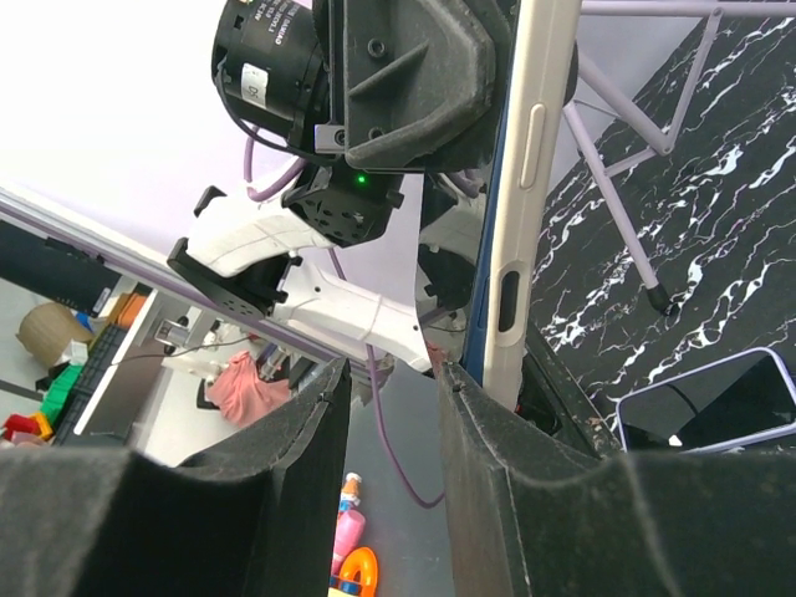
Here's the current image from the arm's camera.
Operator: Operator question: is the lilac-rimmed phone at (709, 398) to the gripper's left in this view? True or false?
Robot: False.
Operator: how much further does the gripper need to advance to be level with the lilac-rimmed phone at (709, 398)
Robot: About 139 mm.
